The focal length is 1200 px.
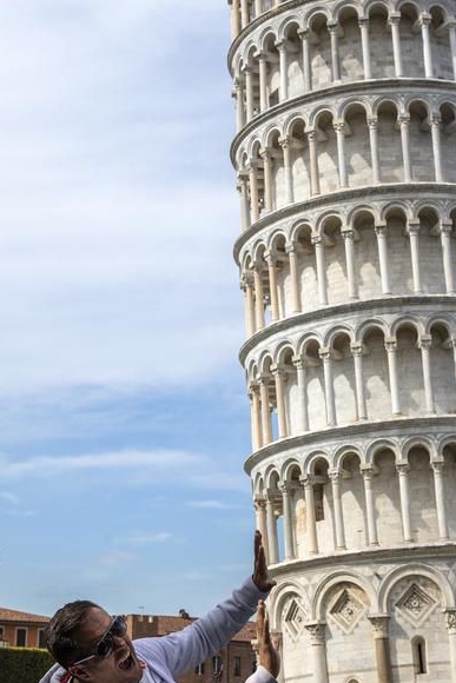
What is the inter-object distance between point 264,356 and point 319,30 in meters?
13.6

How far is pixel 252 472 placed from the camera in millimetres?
46898

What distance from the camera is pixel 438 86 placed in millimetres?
46150

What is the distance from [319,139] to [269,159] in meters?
2.71

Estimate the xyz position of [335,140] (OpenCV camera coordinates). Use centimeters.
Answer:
(420, -787, 4665)

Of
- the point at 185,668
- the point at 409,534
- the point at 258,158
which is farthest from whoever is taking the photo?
the point at 258,158

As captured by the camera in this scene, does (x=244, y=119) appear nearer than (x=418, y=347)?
No

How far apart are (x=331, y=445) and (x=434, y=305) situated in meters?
6.29

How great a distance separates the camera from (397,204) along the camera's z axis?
146 feet

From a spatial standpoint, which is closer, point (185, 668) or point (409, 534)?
point (185, 668)

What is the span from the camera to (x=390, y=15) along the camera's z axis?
46.8m

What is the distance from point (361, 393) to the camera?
43192 mm

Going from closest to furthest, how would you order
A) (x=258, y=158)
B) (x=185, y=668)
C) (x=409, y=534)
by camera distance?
(x=185, y=668) → (x=409, y=534) → (x=258, y=158)

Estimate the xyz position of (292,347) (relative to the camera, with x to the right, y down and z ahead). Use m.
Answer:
(2.44, 0.24, 45.09)

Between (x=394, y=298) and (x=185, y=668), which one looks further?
(x=394, y=298)

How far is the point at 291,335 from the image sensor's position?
148ft

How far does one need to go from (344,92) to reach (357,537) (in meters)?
17.0

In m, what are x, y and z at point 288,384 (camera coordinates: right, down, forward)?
(2.31, 1.65, 46.22)

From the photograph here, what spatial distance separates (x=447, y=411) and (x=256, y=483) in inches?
323

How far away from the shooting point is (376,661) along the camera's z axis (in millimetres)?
40359

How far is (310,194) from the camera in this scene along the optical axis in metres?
46.5

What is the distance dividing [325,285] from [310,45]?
10.4 m

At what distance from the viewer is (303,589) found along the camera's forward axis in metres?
42.6
